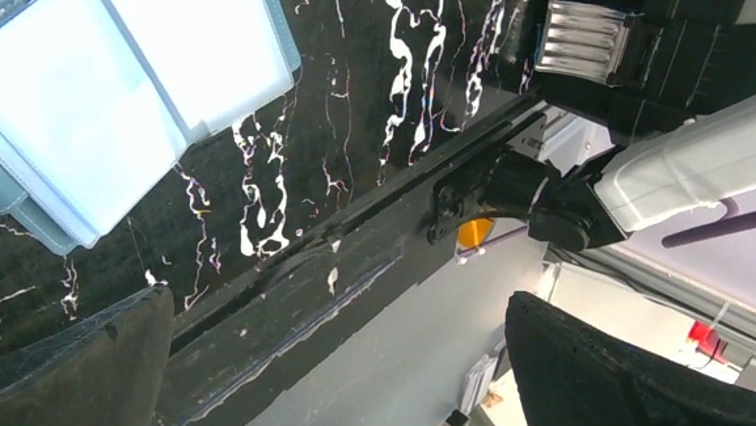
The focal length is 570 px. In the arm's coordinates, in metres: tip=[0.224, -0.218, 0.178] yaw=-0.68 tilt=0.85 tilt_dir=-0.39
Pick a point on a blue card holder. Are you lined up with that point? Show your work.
Blue card holder: pixel (63, 93)
Where the gripper would land if lowered straight down: (71, 122)
Gap right in the image ≈ 0.001 m
Gap up in the image ≈ 0.012 m
Image right, in the arm's axes = (cos(yaw), sin(yaw)) = (cos(-0.68), sin(-0.68)) = (0.778, -0.629)
Image up, in the arm's axes = (-sin(yaw), cos(yaw)) = (0.629, 0.778)
Move = gap right × image right + gap up × image up = 0.001 × (0.778, -0.629) + 0.012 × (0.629, 0.778) = (0.008, 0.009) m
New position = tip + move = (0.224, -0.218) + (0.008, 0.009) = (0.232, -0.209) m
Distance to move = √(0.008² + 0.009²) = 0.012 m
Lined up (within 0.02 m)? 0.012 < 0.02, so yes
